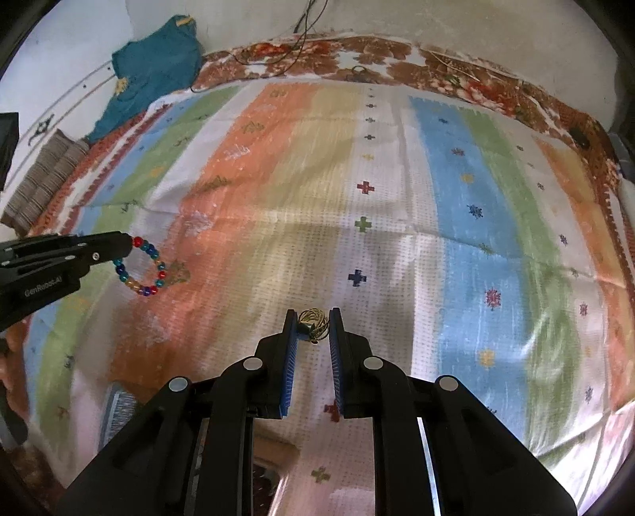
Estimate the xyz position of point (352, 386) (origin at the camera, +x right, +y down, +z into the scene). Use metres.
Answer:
(0.011, 0.041, 0.071)

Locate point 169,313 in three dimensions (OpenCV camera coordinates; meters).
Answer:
(-0.147, 0.054, 0.208)

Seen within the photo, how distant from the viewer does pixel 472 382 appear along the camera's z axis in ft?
0.52

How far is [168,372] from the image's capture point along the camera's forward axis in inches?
7.08

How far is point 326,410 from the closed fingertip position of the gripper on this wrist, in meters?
0.09

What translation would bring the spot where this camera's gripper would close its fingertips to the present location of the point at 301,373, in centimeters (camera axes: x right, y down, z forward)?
(-1.3, 5.4, 5.1)

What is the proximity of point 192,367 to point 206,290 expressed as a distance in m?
0.08

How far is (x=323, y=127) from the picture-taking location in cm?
34.1

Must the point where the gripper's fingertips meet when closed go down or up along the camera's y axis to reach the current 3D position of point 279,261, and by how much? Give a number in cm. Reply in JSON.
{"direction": "up", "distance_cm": 3.5}

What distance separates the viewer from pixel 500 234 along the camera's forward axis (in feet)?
0.76

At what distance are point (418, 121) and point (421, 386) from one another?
0.42 meters

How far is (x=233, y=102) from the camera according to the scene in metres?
0.41

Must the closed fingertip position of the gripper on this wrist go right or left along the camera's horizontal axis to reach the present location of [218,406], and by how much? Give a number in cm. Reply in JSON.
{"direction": "left", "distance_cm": 3.0}

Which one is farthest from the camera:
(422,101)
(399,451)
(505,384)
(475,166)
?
(422,101)

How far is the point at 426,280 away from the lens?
0.21 meters

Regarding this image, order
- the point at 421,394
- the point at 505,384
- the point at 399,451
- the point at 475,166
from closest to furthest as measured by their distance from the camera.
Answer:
the point at 399,451 → the point at 421,394 → the point at 505,384 → the point at 475,166

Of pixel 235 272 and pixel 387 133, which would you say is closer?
pixel 235 272

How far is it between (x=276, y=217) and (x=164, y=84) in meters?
0.71

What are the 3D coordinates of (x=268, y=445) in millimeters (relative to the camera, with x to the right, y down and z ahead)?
(-38, 144, 146)

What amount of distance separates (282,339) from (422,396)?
2.25 inches

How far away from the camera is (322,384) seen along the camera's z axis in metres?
0.17

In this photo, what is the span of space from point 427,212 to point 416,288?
3.65 inches

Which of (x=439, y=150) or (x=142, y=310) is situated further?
(x=439, y=150)

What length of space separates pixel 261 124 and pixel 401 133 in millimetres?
228

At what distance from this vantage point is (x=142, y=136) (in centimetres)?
41.9

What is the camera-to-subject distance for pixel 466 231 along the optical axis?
0.23m

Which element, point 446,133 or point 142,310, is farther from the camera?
point 446,133
